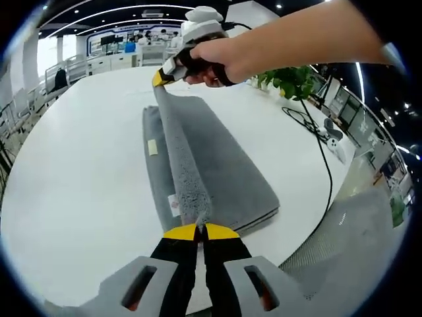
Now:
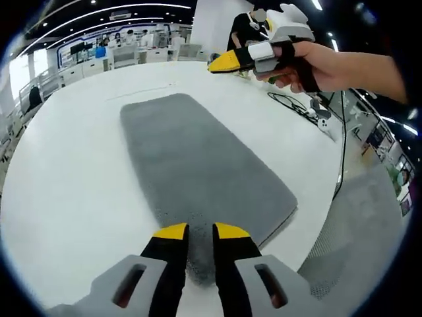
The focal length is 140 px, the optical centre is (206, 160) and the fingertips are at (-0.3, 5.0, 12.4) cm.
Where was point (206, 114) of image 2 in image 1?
[213, 118]
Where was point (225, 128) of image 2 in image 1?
[229, 132]
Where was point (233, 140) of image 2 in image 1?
[232, 143]
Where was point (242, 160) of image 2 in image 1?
[236, 160]
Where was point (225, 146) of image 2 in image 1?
[224, 147]
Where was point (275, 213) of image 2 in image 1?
[253, 208]
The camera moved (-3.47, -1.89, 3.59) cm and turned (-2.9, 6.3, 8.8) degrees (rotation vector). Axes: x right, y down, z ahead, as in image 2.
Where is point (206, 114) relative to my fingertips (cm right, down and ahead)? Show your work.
In image 1: (213, 118)
Lens distortion: too large to triangulate
Estimated depth ~ 31.2 cm
Right of the camera ~ 0.1 cm
Down from the camera ~ -10.7 cm
Offset = (right, down, depth) - fingertips = (0.1, -10.7, 31.2) - (-0.3, 5.0, 12.4) = (0.4, -15.7, 18.8) cm
Between the fingers? no
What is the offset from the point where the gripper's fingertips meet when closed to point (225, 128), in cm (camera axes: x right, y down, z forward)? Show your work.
In image 1: (229, 132)
Lens distortion: too large to triangulate
Estimated depth ~ 28.6 cm
Right of the camera ~ 4.1 cm
Down from the camera ~ -6.8 cm
Offset = (right, down, depth) - fingertips = (4.1, -6.8, 28.6) - (-0.3, 5.0, 12.4) = (4.4, -11.8, 16.2) cm
Between the fingers? no
